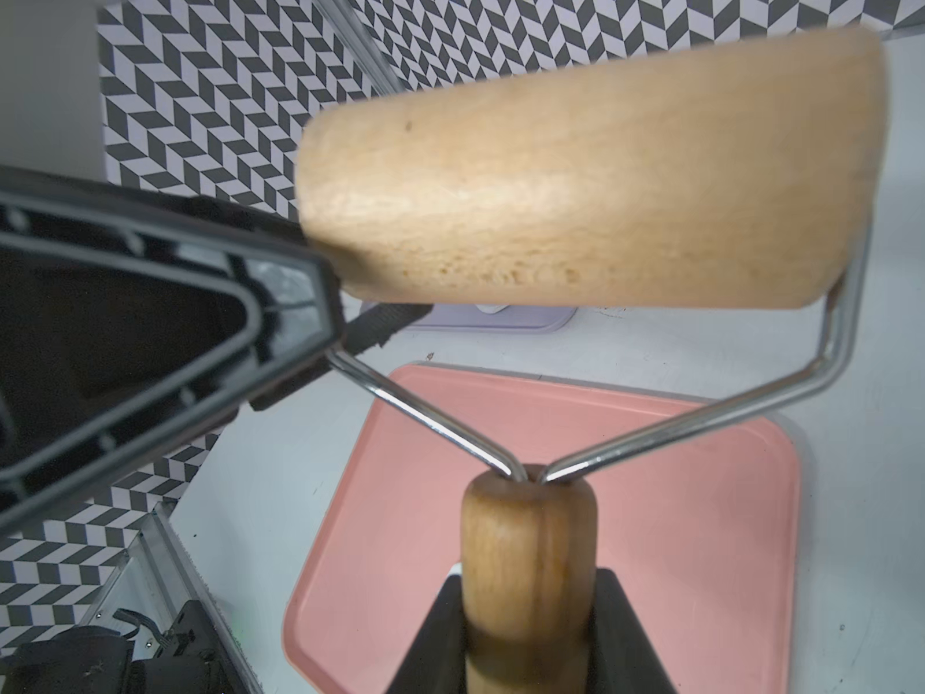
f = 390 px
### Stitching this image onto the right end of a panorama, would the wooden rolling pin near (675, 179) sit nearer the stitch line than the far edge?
no

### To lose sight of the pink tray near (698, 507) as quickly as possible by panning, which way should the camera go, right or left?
left

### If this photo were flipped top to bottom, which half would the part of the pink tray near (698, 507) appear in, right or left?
right

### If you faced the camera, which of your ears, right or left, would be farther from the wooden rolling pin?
right

